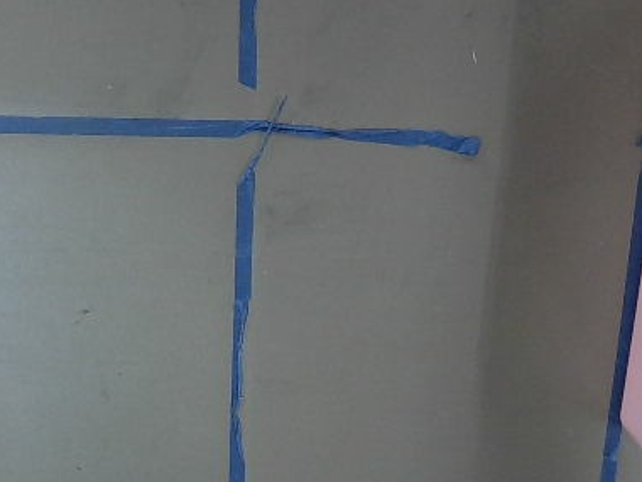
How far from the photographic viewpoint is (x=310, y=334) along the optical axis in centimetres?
47.3

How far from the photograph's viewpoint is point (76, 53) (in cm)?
42.4

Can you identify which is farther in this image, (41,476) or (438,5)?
(41,476)

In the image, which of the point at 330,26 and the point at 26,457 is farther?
the point at 26,457

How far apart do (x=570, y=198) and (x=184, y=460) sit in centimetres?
28.1

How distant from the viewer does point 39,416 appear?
0.464 metres

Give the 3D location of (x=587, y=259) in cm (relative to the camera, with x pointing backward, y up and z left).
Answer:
(-48.4, -1.1, -15.9)

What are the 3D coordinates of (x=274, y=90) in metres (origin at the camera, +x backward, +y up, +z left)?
(-0.441, 0.085, 0.026)

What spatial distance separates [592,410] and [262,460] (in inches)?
8.20

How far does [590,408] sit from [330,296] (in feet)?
0.594

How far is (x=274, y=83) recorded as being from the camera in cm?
44.0

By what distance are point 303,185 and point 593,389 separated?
224mm

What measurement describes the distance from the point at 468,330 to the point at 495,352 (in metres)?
0.023

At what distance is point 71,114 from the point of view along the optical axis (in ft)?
1.411

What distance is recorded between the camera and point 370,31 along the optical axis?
1.445ft

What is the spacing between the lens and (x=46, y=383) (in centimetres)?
46.0

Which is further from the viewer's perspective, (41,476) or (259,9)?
(41,476)

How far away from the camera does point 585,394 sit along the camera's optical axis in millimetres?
503

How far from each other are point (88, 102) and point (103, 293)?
111 mm

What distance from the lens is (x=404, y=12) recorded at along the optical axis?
0.441m

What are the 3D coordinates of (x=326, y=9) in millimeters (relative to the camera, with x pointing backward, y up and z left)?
(-435, 129, -3)
